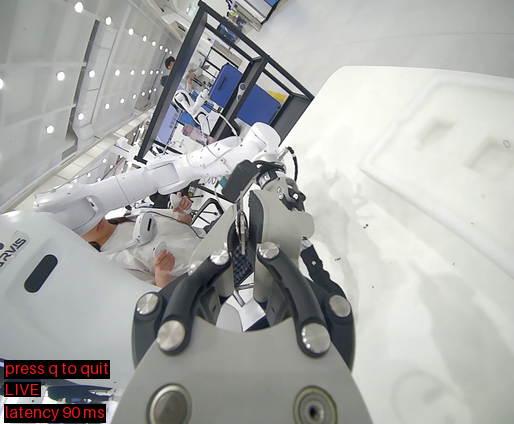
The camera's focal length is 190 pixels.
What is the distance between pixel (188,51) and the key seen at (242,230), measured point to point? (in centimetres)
About 103.6 centimetres

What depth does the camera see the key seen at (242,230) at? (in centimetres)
About 11.1 centimetres

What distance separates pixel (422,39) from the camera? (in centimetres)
About 100.9 centimetres

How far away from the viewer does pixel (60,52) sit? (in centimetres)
About 285.4 centimetres

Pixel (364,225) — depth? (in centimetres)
About 34.9 centimetres

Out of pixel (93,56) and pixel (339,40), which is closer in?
Pixel (339,40)

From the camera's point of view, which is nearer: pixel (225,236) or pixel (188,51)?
Pixel (225,236)

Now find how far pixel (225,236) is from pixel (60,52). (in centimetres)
About 495.7 centimetres

